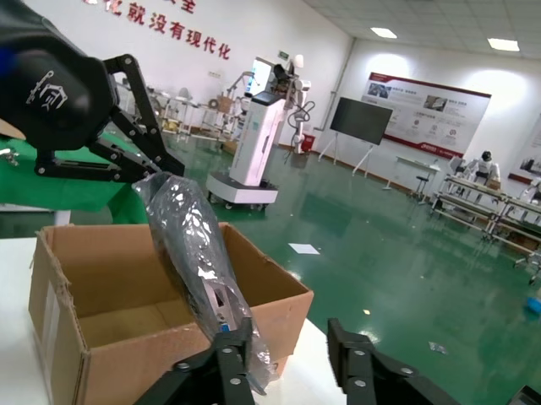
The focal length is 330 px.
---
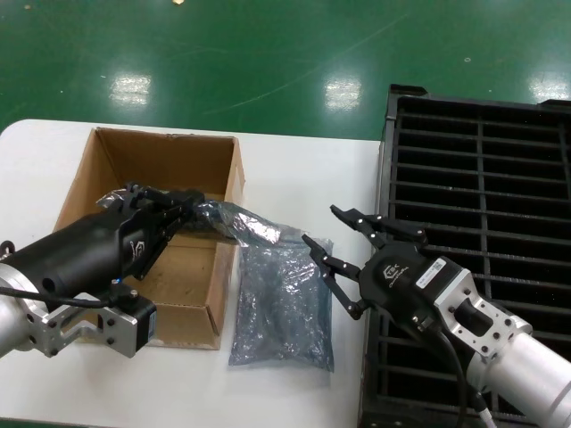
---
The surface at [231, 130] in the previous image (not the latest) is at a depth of 6.04 meters.
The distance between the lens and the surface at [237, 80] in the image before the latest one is 6.04 meters.
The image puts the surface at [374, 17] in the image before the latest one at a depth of 5.97 meters.
